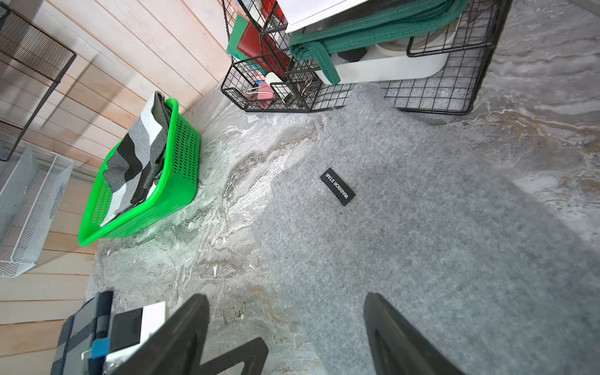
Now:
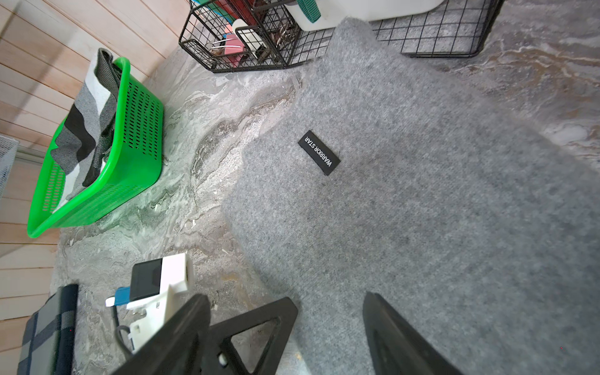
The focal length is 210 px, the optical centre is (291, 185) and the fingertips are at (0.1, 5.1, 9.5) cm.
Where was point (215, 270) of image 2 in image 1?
[243, 283]
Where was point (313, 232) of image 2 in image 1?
[332, 253]
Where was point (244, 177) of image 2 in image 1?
[273, 203]
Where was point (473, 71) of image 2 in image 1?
[466, 126]
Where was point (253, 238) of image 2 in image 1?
[280, 255]
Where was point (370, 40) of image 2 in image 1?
[379, 102]
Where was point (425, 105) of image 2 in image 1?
[423, 155]
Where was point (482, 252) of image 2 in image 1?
[469, 274]
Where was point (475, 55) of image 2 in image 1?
[467, 113]
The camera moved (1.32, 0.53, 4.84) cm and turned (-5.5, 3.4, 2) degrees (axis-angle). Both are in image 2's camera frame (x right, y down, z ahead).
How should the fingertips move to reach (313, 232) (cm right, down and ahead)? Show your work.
In image 1: (332, 253)
Lens distortion: small
Without the rotation = (332, 253) rotated by (5.5, -3.4, -2) degrees = (320, 230)
Disparity in x = 320 − 313 = 7 px, too small to triangulate
Estimated depth ≈ 19.3 cm
Right of the camera ≈ 2.0 cm
Down from the camera ≈ 4.0 cm
From the fingertips = (right, down, depth) − fingertips = (2.0, 4.0, 19.3) − (0.1, 5.1, 9.5) = (1.9, -1.1, 9.8) cm
Between the fingers? no
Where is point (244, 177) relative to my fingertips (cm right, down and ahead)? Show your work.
In image 1: (273, 203)
Lens distortion: small
Without the rotation = (273, 203) rotated by (5.5, -3.4, -2) degrees = (261, 184)
Disparity in x = 261 − 244 = 17 px
Pixels from centre = 261 − 291 = -30 px
Depth = (focal length × move right − pixels from centre × move ahead) ÷ disparity = (210 × 1.32 − (-30) × 4.84) ÷ 17 = (277.2 − (-145.2)) ÷ 17 = 422.4 ÷ 17 = 24.8 cm
Right of the camera = (x − centre x) × depth ÷ focal length = (244 − 291) × 24.8 ÷ 210 = -5.6 cm
Down from the camera = (y − centre y) × depth ÷ focal length = (177 − 185) × 24.8 ÷ 210 = -0.9 cm
From the fingertips = (right, down, depth) − fingertips = (-5.6, -0.9, 24.8) − (0.1, 5.1, 9.5) = (-5.7, -6.0, 15.3) cm
Between the fingers? no
